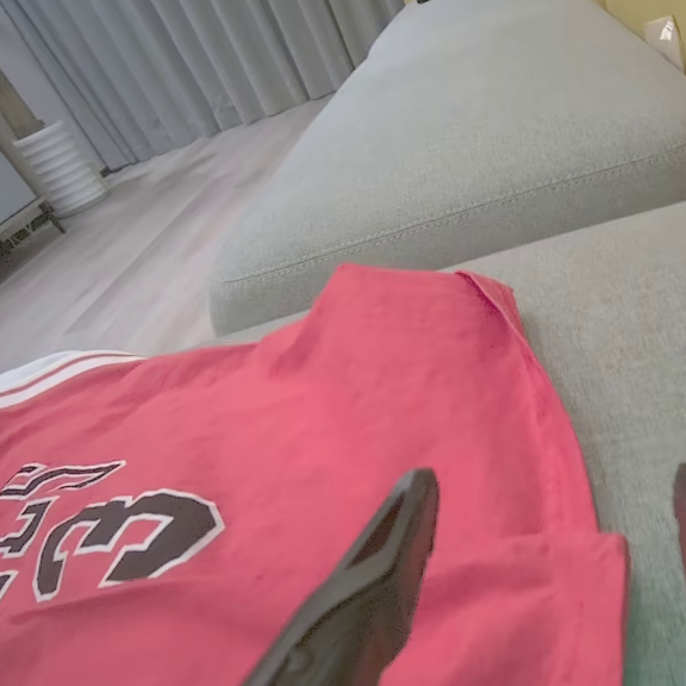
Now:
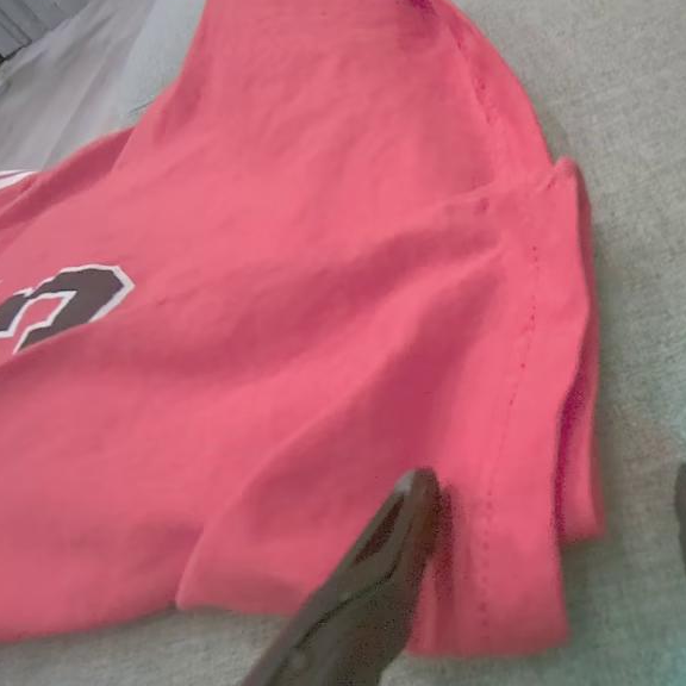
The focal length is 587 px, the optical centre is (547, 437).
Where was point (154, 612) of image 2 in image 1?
out of view
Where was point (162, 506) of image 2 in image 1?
out of view
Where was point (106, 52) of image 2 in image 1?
[203, 185]
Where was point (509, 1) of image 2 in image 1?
[569, 315]
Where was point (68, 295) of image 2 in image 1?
[165, 520]
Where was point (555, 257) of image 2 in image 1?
[586, 614]
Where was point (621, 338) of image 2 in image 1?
out of view
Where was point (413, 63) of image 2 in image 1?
[487, 375]
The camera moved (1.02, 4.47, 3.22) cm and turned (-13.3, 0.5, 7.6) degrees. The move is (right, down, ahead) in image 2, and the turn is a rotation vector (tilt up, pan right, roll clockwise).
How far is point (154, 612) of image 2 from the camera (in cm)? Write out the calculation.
In image 1: out of view, so can't triangulate
Estimated depth ~ 12.4 cm
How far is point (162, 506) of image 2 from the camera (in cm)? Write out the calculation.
In image 1: out of view, so can't triangulate
Estimated depth ~ 12.4 cm
